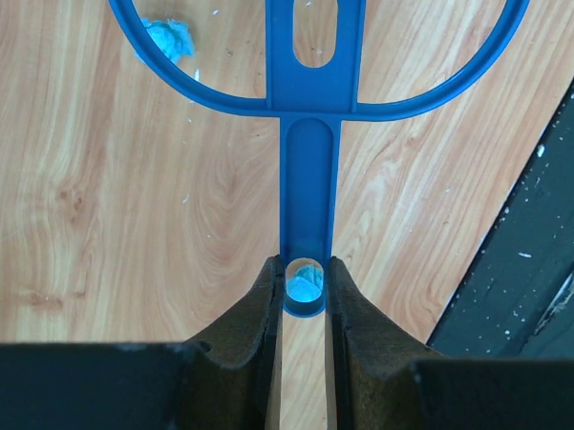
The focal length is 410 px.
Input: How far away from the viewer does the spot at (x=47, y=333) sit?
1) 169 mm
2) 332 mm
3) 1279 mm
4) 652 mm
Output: 2
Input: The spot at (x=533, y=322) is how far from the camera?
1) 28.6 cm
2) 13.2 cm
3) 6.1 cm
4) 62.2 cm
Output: 1
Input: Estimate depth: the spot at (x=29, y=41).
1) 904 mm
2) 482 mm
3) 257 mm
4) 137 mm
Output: 3
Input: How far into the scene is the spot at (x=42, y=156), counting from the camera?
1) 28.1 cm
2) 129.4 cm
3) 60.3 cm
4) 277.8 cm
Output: 1
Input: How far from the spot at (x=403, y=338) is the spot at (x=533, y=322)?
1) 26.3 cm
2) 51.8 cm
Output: 1
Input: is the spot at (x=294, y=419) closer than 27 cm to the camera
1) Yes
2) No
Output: 2
